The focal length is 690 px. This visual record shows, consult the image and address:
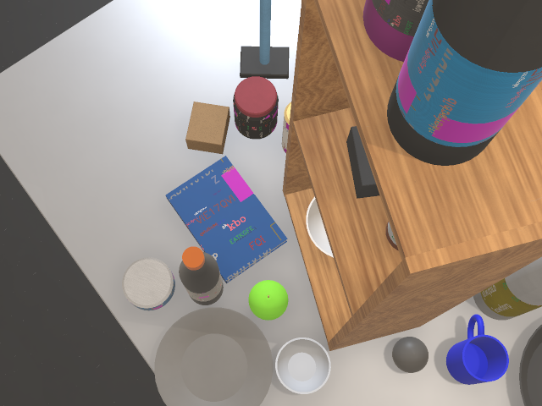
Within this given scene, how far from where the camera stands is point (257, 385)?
109.9 centimetres

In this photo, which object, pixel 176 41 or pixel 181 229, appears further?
pixel 176 41

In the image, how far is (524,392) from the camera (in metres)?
1.087

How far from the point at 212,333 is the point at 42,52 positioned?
2.044 feet

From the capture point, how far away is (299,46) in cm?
73.1

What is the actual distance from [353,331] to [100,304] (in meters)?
1.054

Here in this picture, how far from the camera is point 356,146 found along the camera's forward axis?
839mm

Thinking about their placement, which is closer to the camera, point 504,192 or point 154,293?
point 504,192

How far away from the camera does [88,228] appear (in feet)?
3.890

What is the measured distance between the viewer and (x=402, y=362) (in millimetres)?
1081

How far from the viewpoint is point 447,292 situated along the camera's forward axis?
73.3 cm

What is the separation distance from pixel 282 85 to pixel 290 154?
0.983ft

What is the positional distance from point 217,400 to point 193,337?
0.107 meters

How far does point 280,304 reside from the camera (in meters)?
1.099

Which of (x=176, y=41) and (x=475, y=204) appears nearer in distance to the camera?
(x=475, y=204)

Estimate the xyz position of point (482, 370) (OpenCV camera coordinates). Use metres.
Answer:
(0.341, 0.270, 1.122)

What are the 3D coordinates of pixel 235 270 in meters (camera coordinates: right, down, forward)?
(-0.059, 0.112, 1.148)
